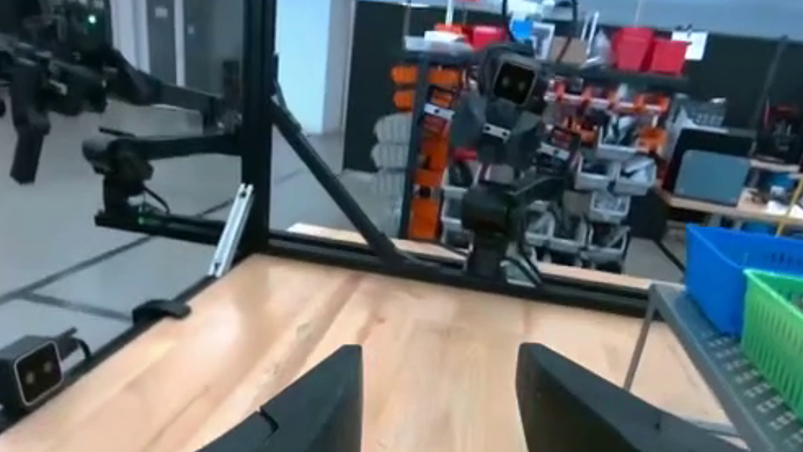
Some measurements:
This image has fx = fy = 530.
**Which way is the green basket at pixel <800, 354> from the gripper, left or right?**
In this image, the green basket at pixel <800, 354> sits on the gripper's right.

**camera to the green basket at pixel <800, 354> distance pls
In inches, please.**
The range from the camera to the green basket at pixel <800, 354> is 11.5 in.

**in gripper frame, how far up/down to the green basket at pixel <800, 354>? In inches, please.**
In the gripper's frame, the vertical correction needed to align with the green basket at pixel <800, 354> is 3.5 in down.

